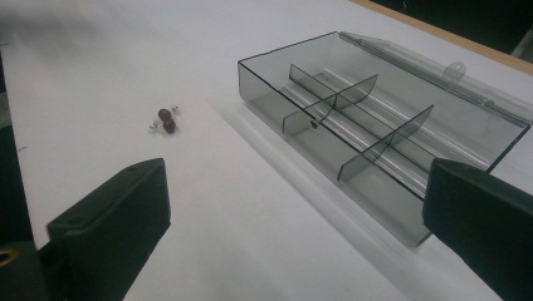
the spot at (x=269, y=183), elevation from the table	0.0 inches.
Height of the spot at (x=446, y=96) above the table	1.5 inches.
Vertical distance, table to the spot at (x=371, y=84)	0.7 inches.
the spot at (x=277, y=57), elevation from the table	1.5 inches.
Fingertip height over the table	2.8 inches.
